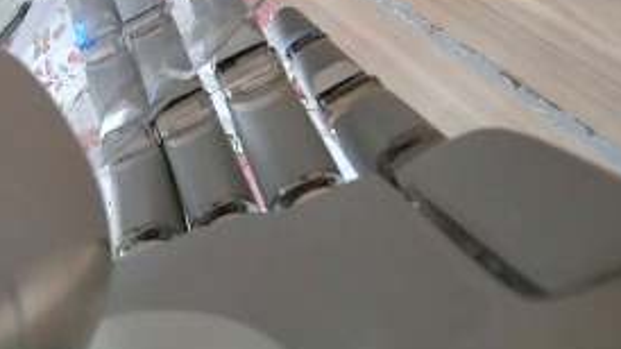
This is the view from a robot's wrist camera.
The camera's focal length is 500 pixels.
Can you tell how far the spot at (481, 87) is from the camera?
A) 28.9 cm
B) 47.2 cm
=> A) 28.9 cm
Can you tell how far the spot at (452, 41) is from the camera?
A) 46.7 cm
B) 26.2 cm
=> B) 26.2 cm
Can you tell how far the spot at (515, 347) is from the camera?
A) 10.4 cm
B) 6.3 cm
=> B) 6.3 cm
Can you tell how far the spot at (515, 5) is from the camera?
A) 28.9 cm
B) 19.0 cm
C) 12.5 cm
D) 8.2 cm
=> B) 19.0 cm
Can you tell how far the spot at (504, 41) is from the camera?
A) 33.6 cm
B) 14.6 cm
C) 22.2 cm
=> C) 22.2 cm
